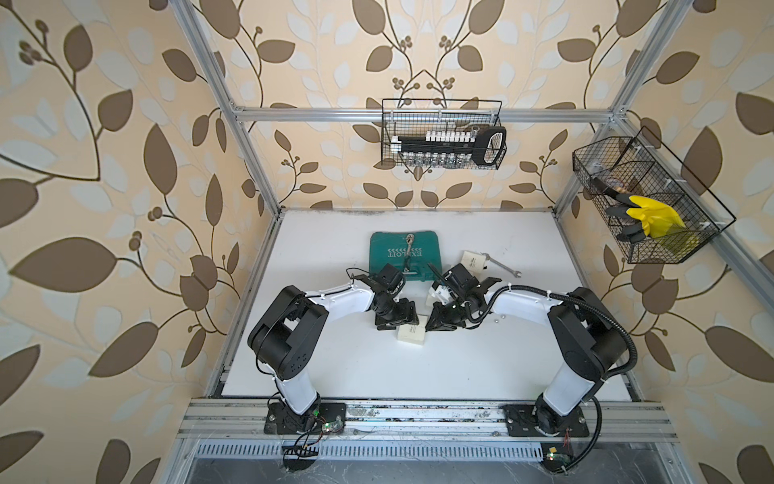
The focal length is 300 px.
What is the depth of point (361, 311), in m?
0.651
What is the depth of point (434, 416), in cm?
75.9
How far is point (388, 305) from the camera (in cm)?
77.8
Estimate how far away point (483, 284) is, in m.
0.692
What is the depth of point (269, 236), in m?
1.212
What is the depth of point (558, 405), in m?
0.617
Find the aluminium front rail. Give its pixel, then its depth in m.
(202, 421), 0.759 m
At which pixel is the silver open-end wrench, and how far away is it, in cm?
(517, 273), 102.9 cm
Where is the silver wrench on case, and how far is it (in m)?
(409, 238), 1.047 m
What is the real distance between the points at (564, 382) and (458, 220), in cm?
74.7
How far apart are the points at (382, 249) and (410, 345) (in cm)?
34.4
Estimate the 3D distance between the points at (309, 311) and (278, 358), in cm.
8.3
